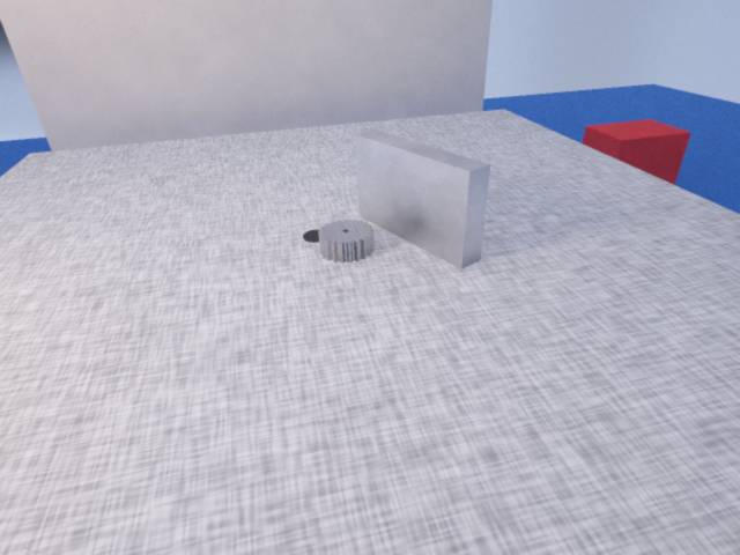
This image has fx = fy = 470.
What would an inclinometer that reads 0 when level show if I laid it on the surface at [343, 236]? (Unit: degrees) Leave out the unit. 1
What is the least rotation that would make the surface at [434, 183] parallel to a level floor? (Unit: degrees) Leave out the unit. 90
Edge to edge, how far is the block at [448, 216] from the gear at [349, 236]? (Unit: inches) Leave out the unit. 1.1
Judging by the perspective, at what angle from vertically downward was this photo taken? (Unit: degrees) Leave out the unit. 58
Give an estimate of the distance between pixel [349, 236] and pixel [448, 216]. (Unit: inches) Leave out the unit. 3.3
